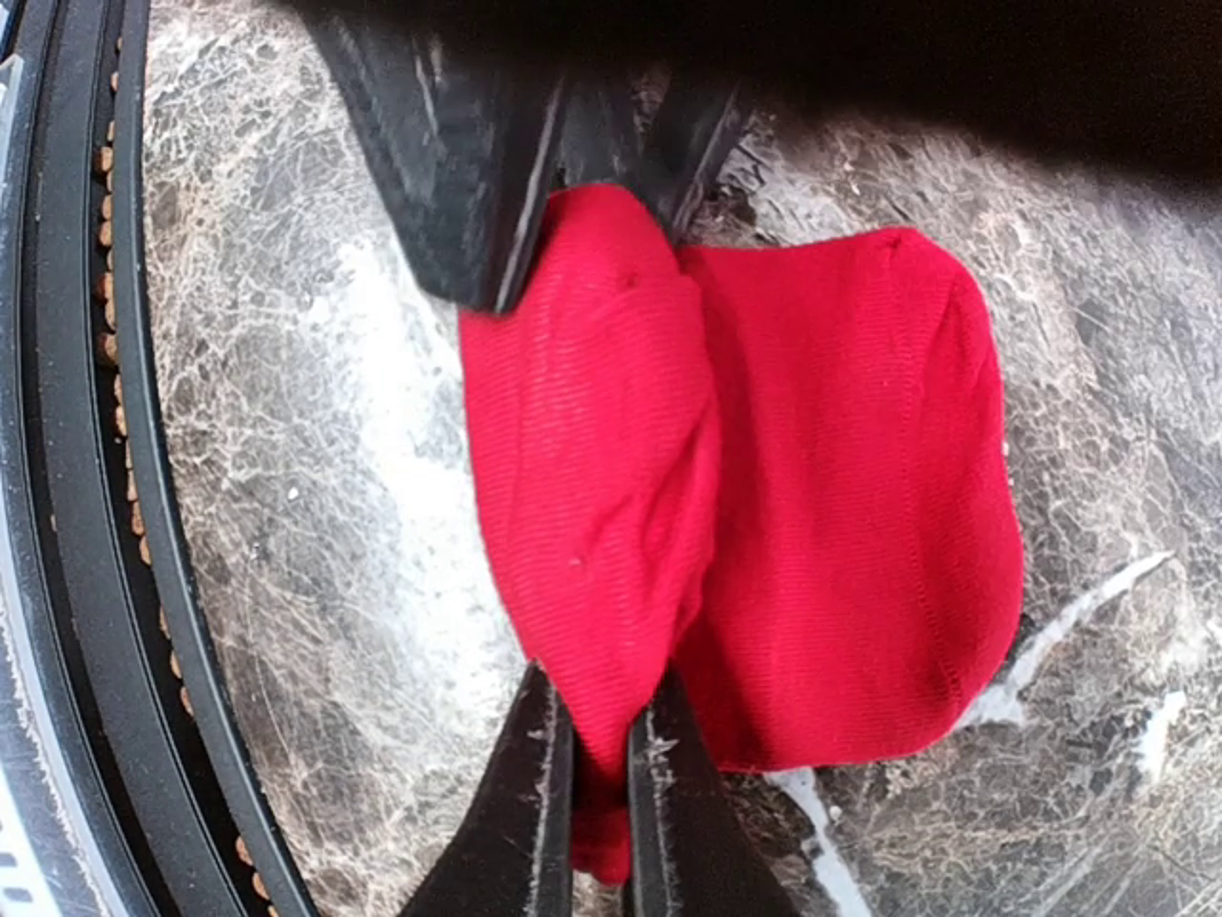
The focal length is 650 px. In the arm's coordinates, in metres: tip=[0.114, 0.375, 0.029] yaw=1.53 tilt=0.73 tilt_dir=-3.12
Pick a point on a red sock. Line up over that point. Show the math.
Red sock: pixel (745, 371)
Spot straight below the gripper: (600, 693)
Error right in the picture ≈ 0.021 m
Error up in the picture ≈ 0.045 m
Picture right, in the arm's axes = (cos(yaw), sin(yaw)) = (cos(1.53), sin(1.53)) = (0.041, 0.999)
Picture up, in the arm's axes = (-sin(yaw), cos(yaw)) = (-0.999, 0.041)
Move = error right × picture right + error up × picture up = 0.021 × (0.041, 0.999) + 0.045 × (-0.999, 0.041) = (-0.044, 0.023) m
Target = tip + move = (0.114, 0.375) + (-0.044, 0.023) = (0.070, 0.398) m
Length of the move = √((-0.044)² + 0.023²) = 0.050 m
Lined up before the move (within 0.02 m)? 0.050 ≥ 0.02, so no
